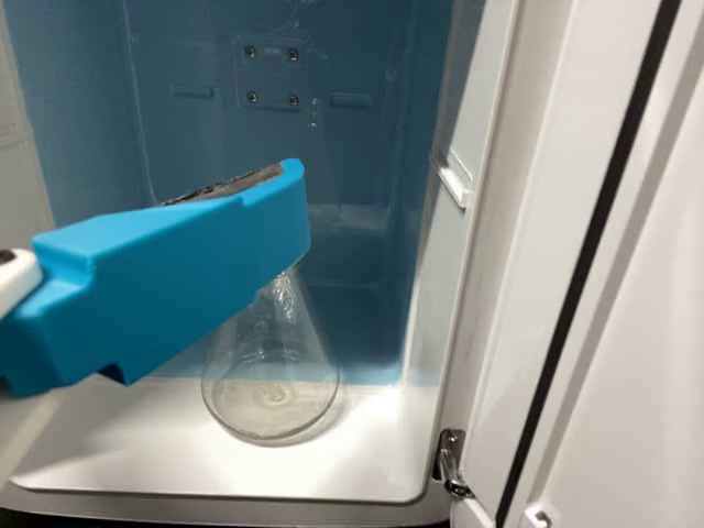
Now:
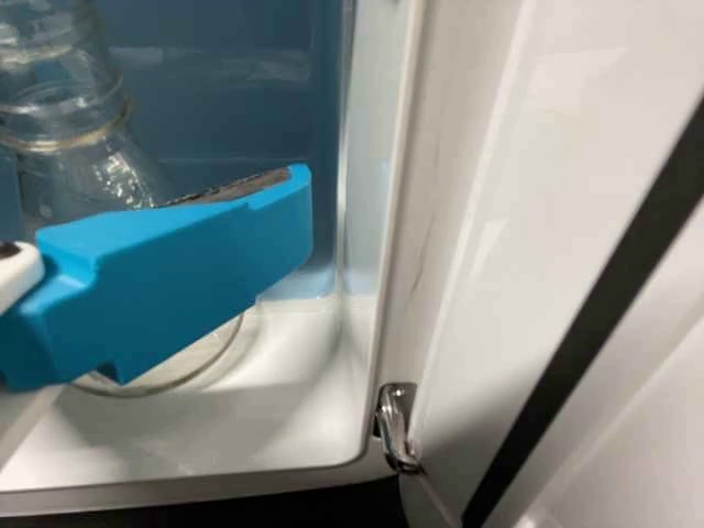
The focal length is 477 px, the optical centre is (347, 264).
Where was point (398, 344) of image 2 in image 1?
[455, 401]
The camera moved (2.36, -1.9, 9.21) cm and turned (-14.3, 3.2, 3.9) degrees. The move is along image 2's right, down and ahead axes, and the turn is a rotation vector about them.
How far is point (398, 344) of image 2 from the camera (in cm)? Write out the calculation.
Match in image 1: (455, 401)
Lens distortion: small
With the camera's turn undone = (455, 401) rotated by (14.3, -3.2, -3.9) degrees = (428, 271)
Shift in y = 271 - 344 = -73 px
Pixels from centre = 271 - 264 = 7 px
Depth = (focal length × move down - pixels from centre × move ahead) / shift = (477 × (-1.9) - 7 × 9.21) / (-73) = (-906.3 - 64.47) / (-73) = -970.77 / (-73) = 13.3 cm
